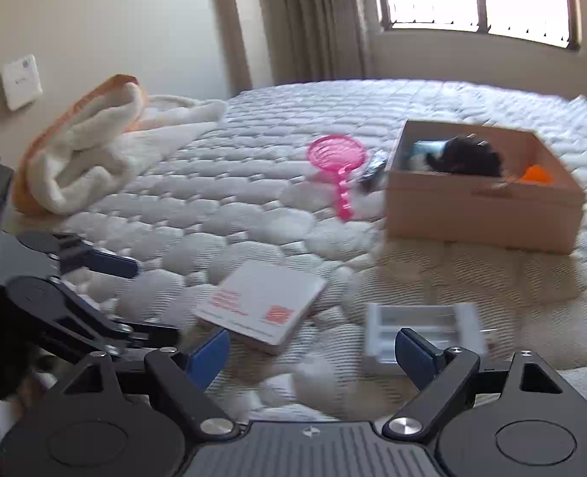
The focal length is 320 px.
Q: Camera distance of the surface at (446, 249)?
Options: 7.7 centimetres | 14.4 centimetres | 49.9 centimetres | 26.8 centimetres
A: 26.8 centimetres
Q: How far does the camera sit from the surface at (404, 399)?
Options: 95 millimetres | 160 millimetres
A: 160 millimetres
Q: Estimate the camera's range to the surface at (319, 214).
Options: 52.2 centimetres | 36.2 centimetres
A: 36.2 centimetres
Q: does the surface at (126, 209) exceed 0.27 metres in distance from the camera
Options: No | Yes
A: Yes
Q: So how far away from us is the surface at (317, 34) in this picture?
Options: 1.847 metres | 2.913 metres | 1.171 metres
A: 1.847 metres
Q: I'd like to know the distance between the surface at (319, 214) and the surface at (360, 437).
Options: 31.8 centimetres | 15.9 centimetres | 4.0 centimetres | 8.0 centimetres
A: 31.8 centimetres
